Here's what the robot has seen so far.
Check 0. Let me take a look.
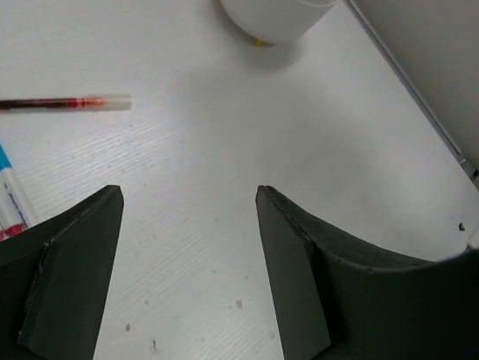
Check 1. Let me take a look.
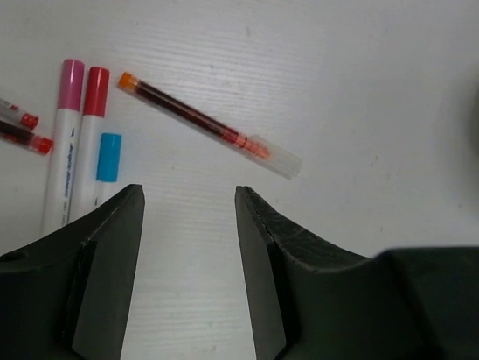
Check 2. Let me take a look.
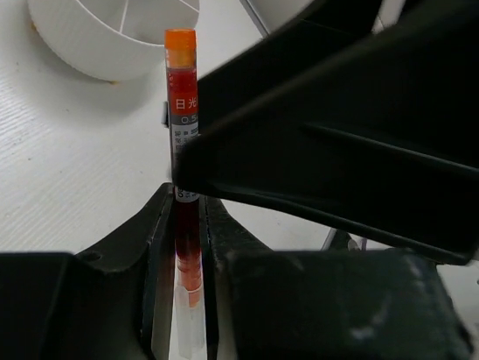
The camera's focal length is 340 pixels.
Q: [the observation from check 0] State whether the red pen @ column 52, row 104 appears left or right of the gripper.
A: Left
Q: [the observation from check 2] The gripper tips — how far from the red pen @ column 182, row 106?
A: 54 mm
